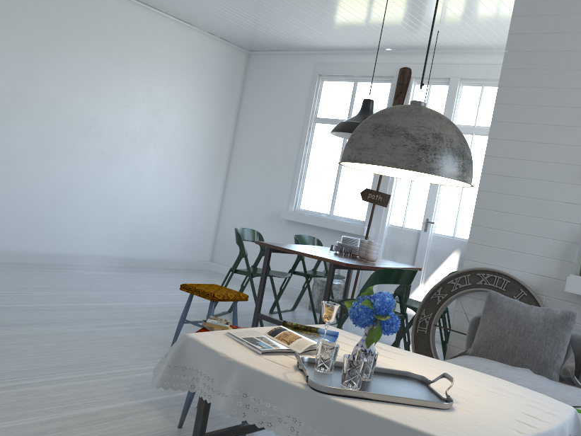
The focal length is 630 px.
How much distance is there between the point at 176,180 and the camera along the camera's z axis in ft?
31.4

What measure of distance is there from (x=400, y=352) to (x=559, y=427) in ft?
3.08

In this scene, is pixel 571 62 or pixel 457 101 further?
pixel 457 101

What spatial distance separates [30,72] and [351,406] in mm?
6719

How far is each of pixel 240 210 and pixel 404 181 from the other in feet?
9.56

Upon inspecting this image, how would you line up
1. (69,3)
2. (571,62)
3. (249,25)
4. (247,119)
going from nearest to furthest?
(571,62)
(69,3)
(249,25)
(247,119)

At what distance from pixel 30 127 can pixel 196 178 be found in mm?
2857

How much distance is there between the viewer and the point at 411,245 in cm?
828

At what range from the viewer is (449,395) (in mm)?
2606

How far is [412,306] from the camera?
621 centimetres

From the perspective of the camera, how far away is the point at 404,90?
8.44 m

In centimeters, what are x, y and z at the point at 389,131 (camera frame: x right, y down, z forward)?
(41, -36, 258)

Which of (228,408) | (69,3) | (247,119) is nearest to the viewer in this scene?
(228,408)

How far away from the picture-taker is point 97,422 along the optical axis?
3.42m

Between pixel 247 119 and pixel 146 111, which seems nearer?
pixel 146 111

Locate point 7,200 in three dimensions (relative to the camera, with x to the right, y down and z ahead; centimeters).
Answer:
(-343, -21, 756)

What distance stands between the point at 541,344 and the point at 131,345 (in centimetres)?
309

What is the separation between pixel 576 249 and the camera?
189 inches

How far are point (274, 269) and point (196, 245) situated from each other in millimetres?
1429

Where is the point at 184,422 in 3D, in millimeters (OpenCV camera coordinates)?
(-619, 1190, 3652)

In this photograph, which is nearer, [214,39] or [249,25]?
[249,25]

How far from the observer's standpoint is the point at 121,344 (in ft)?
16.5

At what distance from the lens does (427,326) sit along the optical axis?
5325mm
